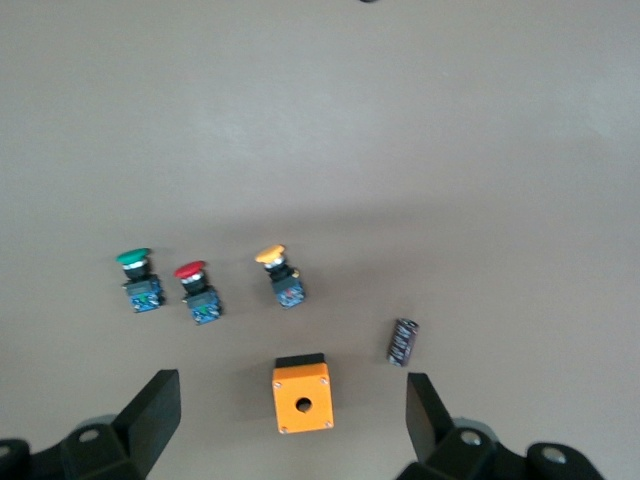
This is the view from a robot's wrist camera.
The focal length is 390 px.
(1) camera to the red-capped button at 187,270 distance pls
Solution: 496 millimetres.
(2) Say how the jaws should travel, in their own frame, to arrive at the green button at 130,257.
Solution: 228 millimetres left, 2 millimetres up, 325 millimetres forward.
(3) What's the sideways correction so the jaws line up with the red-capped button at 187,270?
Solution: 159 millimetres left.
